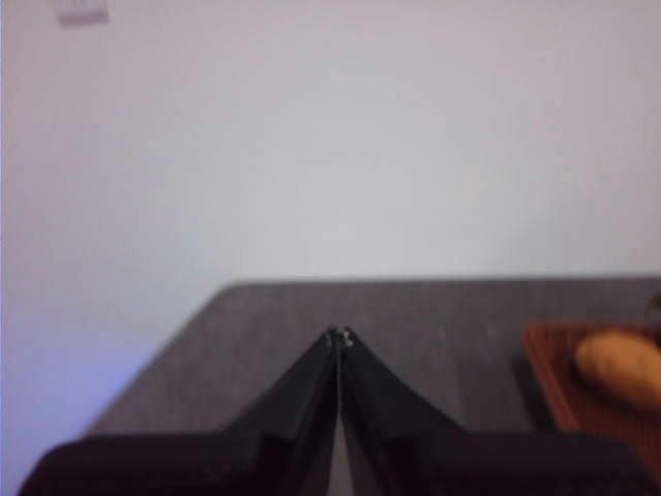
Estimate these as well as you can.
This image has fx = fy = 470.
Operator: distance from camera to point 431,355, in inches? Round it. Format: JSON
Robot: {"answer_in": 23}
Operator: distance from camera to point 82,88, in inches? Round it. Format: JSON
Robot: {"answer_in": 30}
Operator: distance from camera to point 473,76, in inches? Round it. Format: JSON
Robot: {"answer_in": 28}
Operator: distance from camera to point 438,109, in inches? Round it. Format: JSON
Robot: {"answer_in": 29}
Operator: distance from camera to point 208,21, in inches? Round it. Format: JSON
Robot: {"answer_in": 28}
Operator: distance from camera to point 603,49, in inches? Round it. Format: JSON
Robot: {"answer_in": 27}
